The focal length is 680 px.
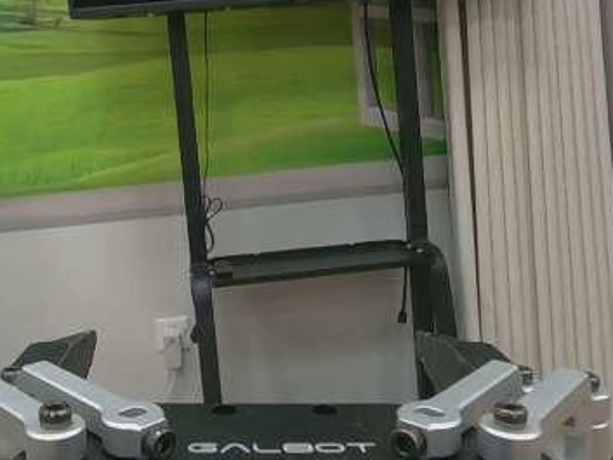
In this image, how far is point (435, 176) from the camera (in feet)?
5.733

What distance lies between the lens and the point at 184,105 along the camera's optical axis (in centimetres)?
149.9

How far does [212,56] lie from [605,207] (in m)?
0.986

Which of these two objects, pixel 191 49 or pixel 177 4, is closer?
pixel 177 4

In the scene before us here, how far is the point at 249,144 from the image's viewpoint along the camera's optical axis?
1.673m

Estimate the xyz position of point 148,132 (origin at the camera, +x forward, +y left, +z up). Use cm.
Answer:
(163.3, 39.0, 24.0)

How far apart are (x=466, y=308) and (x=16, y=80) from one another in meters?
1.209

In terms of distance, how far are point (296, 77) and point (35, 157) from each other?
671 millimetres

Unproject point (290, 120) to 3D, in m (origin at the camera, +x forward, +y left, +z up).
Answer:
(1.678, 0.042, 0.272)

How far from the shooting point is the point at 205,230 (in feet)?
5.553

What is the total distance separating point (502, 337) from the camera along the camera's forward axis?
5.405 ft

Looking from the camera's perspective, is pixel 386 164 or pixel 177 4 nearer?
pixel 177 4

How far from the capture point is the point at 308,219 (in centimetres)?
172.2

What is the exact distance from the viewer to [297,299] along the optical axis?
174.9 centimetres

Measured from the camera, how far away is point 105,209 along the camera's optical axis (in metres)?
1.645

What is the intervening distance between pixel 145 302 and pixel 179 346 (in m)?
0.139

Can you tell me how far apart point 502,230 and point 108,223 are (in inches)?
37.02

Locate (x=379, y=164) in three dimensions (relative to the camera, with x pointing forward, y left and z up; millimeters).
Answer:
(1726, -177, 167)

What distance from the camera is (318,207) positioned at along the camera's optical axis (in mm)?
1721

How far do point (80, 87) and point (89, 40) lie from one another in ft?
0.380

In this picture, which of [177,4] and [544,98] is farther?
[544,98]
